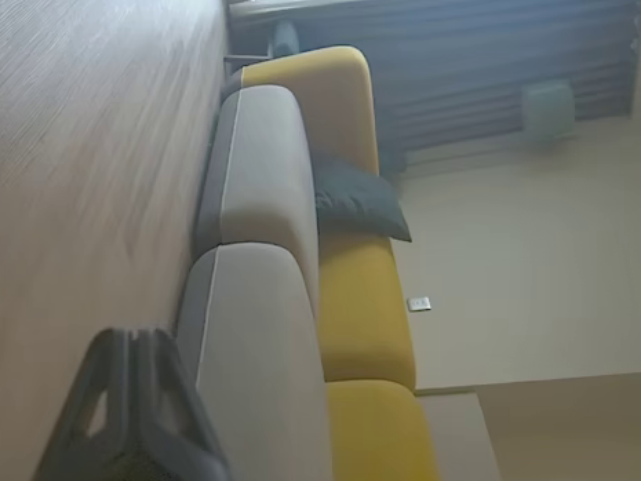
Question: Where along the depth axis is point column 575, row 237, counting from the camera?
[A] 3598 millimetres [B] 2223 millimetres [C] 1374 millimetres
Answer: A

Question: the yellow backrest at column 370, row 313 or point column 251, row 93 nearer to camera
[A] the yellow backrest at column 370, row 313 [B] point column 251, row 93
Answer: A

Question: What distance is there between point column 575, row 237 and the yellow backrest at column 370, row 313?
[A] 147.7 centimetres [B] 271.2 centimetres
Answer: A

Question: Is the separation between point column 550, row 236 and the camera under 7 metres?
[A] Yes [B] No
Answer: A

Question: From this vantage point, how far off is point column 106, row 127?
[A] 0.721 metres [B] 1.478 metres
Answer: B

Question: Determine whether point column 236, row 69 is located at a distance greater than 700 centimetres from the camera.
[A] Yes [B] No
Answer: B

